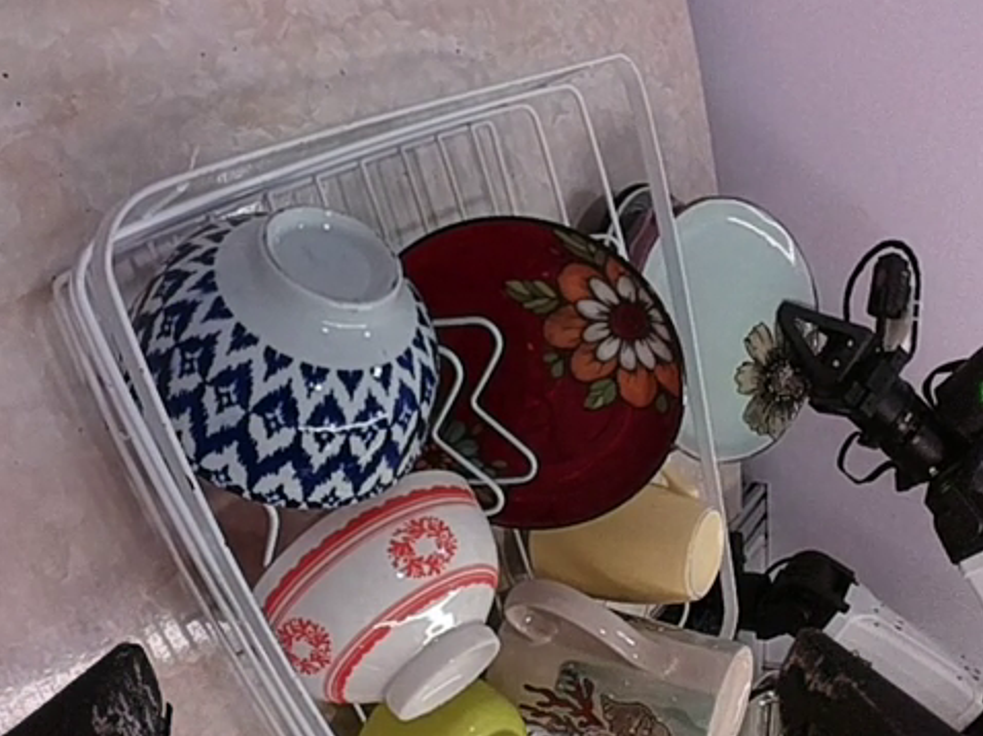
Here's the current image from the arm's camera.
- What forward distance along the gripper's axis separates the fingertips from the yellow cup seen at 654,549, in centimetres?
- about 23 centimetres
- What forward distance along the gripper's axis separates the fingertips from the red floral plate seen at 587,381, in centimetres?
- about 21 centimetres
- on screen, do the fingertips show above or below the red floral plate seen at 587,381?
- below
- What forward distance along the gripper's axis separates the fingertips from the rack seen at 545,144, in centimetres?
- about 44 centimetres
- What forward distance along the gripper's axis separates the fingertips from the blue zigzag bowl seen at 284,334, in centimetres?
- about 12 centimetres
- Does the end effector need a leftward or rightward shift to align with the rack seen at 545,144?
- right
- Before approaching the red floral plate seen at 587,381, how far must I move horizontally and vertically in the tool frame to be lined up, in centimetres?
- right 6 centimetres, down 7 centimetres
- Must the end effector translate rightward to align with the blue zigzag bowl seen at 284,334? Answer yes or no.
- no
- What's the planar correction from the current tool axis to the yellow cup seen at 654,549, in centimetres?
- right 11 centimetres, down 20 centimetres
